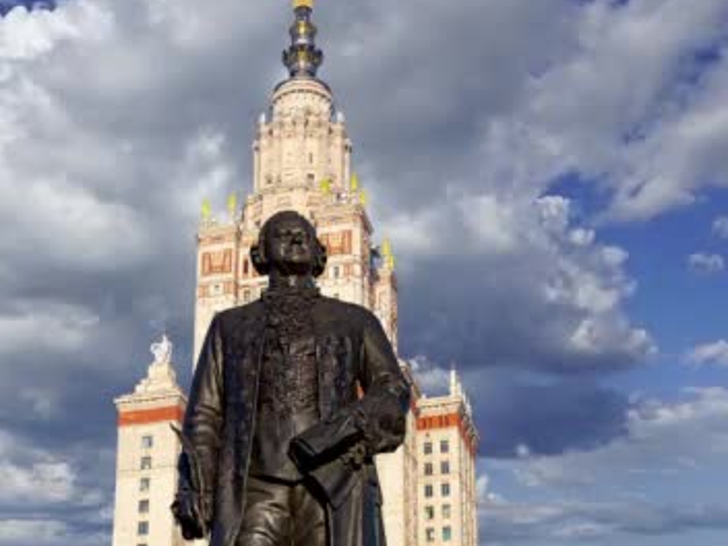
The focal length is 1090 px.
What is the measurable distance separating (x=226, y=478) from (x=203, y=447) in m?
0.44

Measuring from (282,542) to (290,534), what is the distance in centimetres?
13

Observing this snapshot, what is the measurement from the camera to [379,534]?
10777mm

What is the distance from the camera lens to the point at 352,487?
418 inches

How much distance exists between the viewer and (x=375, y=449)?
10649mm

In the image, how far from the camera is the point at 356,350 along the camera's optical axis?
1138 centimetres

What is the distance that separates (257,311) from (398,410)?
1.89 meters

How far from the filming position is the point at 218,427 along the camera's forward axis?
11222 mm

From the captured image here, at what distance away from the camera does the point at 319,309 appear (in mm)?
11519

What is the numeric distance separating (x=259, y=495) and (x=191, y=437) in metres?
0.93

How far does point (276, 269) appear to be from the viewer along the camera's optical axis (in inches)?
462

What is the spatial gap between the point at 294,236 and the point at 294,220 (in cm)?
25

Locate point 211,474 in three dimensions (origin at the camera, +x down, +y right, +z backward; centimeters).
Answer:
(200, -150, -1079)

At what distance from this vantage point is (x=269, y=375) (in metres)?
11.2

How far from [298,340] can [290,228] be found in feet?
4.15

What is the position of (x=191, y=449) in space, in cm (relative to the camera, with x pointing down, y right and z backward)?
(176, -171, -1080)

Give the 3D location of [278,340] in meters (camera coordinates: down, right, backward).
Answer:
(0.70, -0.89, -11.29)

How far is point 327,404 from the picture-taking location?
11.0 meters
